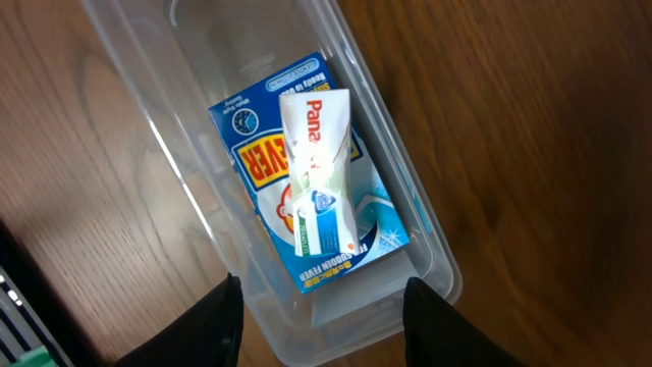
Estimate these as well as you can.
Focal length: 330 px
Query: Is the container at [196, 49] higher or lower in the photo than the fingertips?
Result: Higher
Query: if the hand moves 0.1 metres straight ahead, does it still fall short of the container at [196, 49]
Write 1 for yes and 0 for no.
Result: 1
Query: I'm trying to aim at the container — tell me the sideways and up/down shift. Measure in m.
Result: Left 0.113 metres, up 0.057 metres
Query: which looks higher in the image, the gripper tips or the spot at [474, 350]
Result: The gripper tips
